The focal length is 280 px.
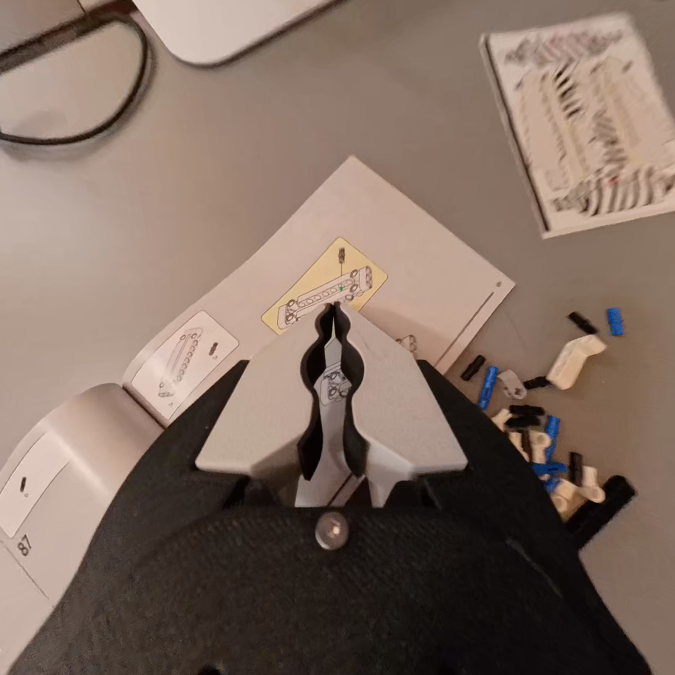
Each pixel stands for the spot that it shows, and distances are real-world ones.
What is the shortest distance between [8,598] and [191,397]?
113 mm

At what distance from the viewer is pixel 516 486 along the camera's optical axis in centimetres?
6.1

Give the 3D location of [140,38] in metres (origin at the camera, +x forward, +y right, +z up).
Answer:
(0.184, -0.128, 0.195)

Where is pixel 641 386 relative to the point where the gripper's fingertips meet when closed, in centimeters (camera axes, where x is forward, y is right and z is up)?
(0.5, 16.9, -4.2)

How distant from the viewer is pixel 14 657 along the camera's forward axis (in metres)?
0.125

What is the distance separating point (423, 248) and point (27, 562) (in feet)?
0.786

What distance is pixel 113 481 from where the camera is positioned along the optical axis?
0.120 metres

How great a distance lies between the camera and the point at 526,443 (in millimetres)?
148

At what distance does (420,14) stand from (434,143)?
10.0 cm

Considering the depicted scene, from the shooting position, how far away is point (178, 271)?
16.6 cm

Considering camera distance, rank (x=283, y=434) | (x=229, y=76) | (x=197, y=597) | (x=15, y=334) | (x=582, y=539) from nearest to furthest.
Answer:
1. (x=197, y=597)
2. (x=283, y=434)
3. (x=582, y=539)
4. (x=15, y=334)
5. (x=229, y=76)

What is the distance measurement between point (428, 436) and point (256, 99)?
0.226 metres

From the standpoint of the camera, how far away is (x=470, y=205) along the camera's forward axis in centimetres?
17.4

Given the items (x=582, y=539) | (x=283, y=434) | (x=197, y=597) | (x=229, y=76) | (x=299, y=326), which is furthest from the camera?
(x=229, y=76)

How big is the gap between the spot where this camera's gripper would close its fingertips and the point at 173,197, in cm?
12.6

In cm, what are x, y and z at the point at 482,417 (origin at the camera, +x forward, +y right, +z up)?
(7.7, 3.9, -2.2)

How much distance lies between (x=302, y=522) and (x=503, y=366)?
0.148 meters

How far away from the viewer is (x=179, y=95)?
18.5 cm

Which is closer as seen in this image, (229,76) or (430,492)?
(430,492)

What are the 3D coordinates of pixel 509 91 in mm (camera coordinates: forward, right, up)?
(186, 113, 161)

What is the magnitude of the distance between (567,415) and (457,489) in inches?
5.46

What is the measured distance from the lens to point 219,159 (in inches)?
7.01

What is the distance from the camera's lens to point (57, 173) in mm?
176

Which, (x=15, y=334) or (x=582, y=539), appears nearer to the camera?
(x=582, y=539)

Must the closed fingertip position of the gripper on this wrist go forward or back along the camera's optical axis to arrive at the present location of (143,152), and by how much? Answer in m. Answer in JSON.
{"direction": "forward", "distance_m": 0.026}

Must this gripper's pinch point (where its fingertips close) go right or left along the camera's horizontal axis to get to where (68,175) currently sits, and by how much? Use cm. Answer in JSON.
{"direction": "left", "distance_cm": 16.7}
